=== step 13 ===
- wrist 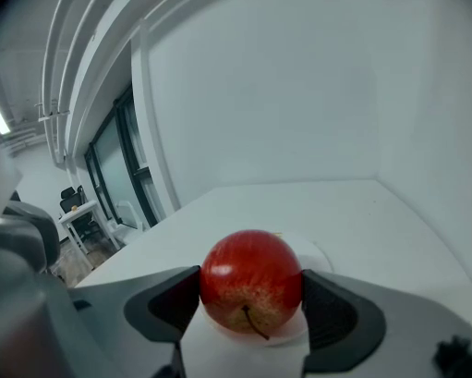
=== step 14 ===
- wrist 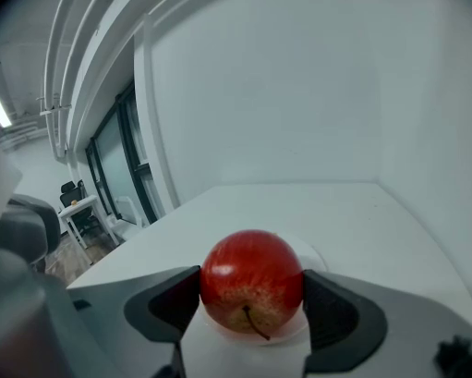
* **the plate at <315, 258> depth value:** 0.158 m
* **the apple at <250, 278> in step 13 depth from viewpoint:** 0.062 m
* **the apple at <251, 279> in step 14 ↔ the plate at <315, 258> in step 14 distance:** 0.147 m
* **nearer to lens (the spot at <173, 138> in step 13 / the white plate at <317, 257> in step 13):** the white plate at <317, 257> in step 13
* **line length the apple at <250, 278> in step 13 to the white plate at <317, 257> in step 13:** 0.145 m
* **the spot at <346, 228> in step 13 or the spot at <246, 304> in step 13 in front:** the spot at <246, 304> in step 13
